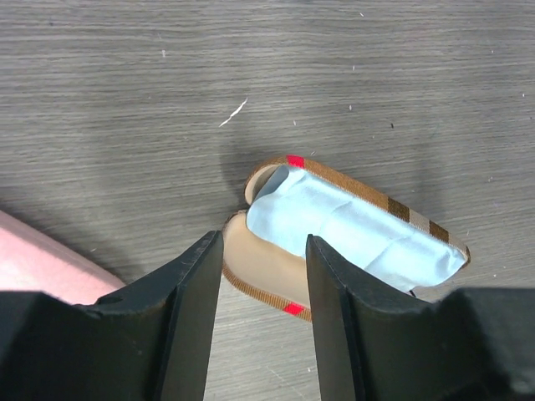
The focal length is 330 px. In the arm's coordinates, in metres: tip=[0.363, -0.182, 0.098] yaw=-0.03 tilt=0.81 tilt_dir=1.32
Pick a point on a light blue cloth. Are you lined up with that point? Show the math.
Light blue cloth: at (298, 205)
Going straight down, the gripper lands at: (241, 218)
Gap right in the image: about 0.033 m
Gap up in the image: about 0.009 m
Image right, in the arm's axes = (cos(yaw), sin(yaw)) = (cos(-0.03), sin(-0.03)) = (1.000, -0.030)
Image up, in the arm's axes = (-sin(yaw), cos(yaw)) = (0.030, 1.000)
Move = gap right * image right + gap up * image up = 0.033 * (1.000, -0.030) + 0.009 * (0.030, 1.000) = (0.033, 0.008) m
Target = tip + move = (0.363, -0.182) + (0.033, 0.008) = (0.396, -0.174) m
Distance to move = sqrt(0.033^2 + 0.008^2) = 0.034 m
Lined up (within 0.02 m)? 0.034 >= 0.02, so no
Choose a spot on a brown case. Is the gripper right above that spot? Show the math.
Brown case: at (259, 267)
Going straight down, the gripper lands at: (241, 218)
Gap right in the image: about 0.008 m
Gap up in the image: about -0.028 m
Image right, in the arm's axes = (cos(yaw), sin(yaw)) = (cos(-0.03), sin(-0.03)) = (1.000, -0.030)
Image up, in the arm's axes = (-sin(yaw), cos(yaw)) = (0.030, 1.000)
Move = gap right * image right + gap up * image up = 0.008 * (1.000, -0.030) + (-0.028) * (0.030, 1.000) = (0.007, -0.028) m
Target = tip + move = (0.363, -0.182) + (0.007, -0.028) = (0.370, -0.210) m
Distance to move = sqrt(0.007^2 + (-0.028)^2) = 0.029 m
Lined up (within 0.02 m)? 0.029 >= 0.02, so no
